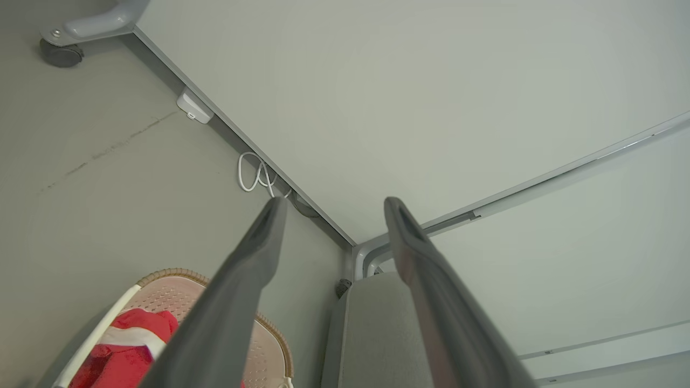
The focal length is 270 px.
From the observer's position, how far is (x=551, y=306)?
110.0cm

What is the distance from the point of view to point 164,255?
50.8 centimetres

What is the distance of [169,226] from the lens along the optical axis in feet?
1.778

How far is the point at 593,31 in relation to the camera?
52.2cm

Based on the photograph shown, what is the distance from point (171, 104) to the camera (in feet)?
2.236

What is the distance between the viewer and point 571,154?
0.695 metres

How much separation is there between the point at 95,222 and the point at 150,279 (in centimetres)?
21.4

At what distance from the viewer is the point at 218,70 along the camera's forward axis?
0.650m

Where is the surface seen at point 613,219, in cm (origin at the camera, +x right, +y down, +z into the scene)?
(84.5, 10.8, 79.2)

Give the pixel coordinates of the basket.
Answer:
(172,275)

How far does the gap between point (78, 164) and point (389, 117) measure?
0.655m

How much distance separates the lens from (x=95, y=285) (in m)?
0.402

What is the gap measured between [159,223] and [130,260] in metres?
0.091

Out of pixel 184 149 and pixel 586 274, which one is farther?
pixel 586 274

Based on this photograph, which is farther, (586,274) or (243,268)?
(586,274)

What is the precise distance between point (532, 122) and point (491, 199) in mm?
256

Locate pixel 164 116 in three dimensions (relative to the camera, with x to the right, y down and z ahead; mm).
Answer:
(-455, -174, 651)

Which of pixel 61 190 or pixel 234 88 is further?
pixel 234 88
